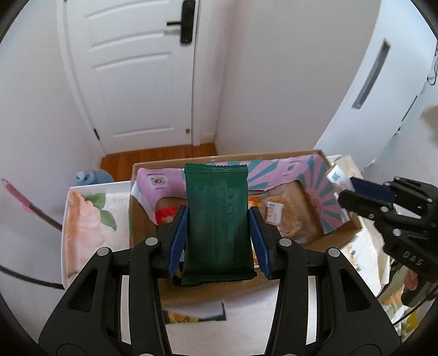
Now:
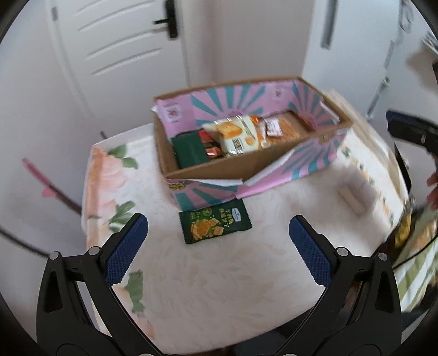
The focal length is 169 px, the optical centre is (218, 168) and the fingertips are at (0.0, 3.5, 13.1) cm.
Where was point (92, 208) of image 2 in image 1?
[70, 266]
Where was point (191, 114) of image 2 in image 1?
[180, 185]
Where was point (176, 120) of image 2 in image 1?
[162, 187]
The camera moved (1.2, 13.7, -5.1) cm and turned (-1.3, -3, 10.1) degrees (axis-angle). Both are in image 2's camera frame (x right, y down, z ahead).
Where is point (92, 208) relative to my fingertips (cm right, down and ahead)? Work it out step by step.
Match in image 1: (70, 266)
Lens distortion: too large to triangulate
Depth ~ 24.3 cm
Right of the camera ~ -23.6 cm
Down from the camera ~ 7.5 cm
From the fingertips = (right, down, depth) - fingertips = (-23.6, 7.5, 24.3) - (0.0, 3.5, 13.1) = (-23.6, 4.0, 11.2) cm
Between the fingers? no
